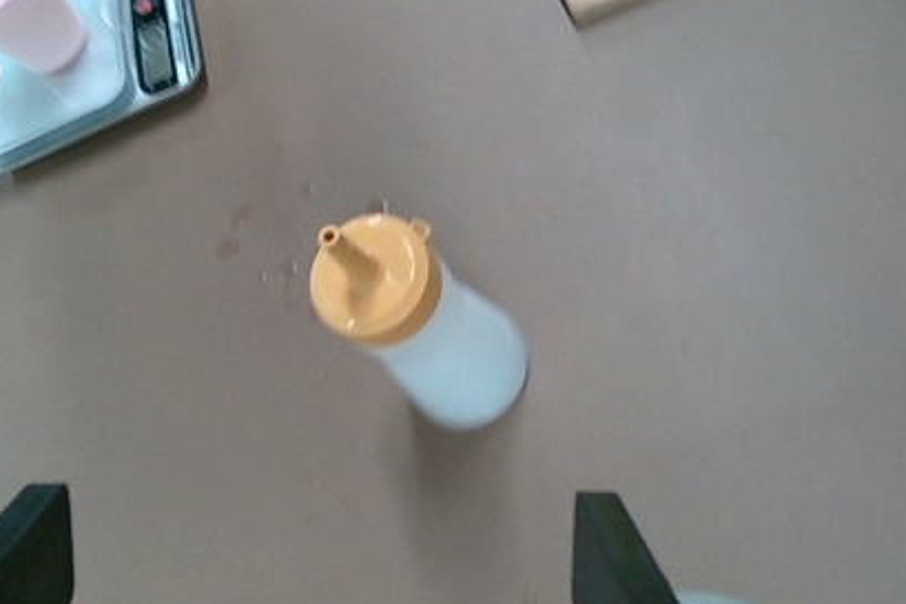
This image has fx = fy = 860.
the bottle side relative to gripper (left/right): Right
